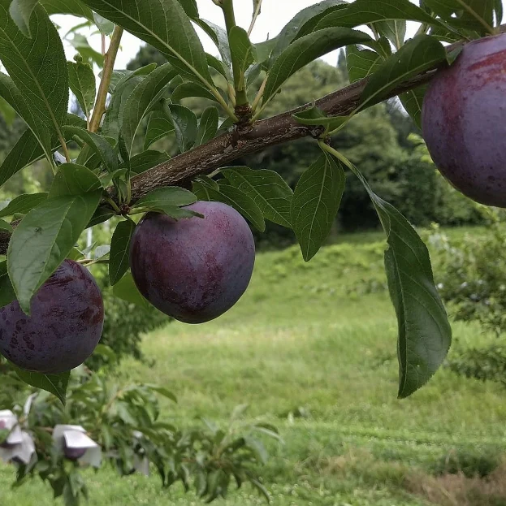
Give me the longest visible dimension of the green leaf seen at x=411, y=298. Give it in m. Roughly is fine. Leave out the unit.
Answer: 0.10
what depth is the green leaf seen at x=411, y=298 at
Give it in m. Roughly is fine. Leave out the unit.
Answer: 0.39
